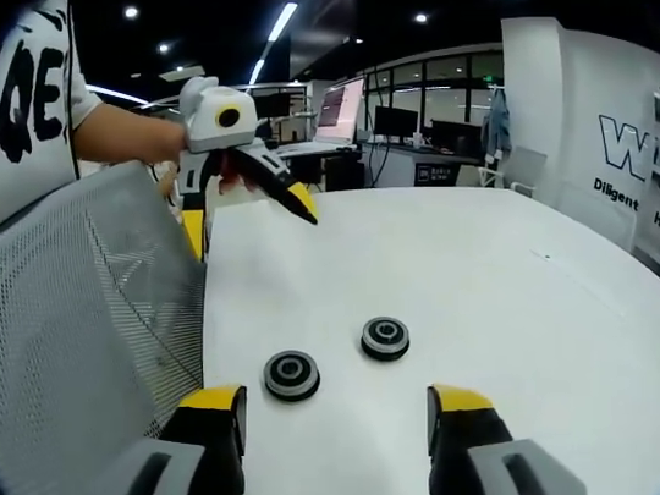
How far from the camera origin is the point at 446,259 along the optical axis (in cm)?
37.0

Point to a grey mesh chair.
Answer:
(61, 322)

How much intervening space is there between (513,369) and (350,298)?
0.195 m

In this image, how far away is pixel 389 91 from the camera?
4016 mm

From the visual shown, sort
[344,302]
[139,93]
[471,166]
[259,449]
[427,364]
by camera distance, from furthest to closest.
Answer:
[139,93] > [471,166] > [344,302] > [427,364] > [259,449]

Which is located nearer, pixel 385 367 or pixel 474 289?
pixel 385 367

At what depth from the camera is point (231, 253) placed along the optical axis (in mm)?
387

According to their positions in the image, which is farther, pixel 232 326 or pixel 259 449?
pixel 232 326

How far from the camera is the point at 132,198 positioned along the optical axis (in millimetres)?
261

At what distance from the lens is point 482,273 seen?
336 mm

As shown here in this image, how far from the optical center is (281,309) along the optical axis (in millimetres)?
269

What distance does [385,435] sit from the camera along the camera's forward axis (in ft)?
0.469

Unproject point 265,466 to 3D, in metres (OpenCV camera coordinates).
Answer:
(-0.042, 0.142, 0.121)

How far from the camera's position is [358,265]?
0.353m

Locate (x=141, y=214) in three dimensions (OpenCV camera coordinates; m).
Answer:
(-0.249, -0.049, 0.277)

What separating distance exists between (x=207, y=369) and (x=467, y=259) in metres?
0.383

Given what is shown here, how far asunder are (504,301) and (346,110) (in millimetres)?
738

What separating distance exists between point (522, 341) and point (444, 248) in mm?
218
